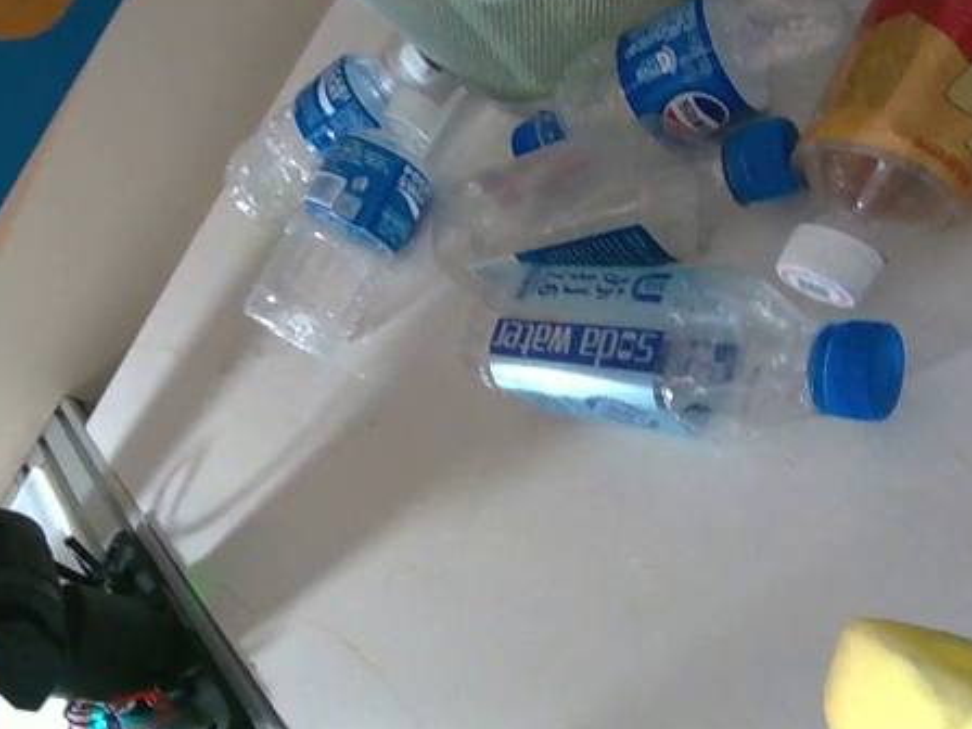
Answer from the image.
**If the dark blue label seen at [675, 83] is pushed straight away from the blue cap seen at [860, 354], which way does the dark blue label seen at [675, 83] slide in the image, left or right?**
Left

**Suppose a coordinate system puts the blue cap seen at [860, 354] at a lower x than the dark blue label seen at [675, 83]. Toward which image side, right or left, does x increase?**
Left

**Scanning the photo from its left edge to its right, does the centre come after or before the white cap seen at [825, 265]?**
Before

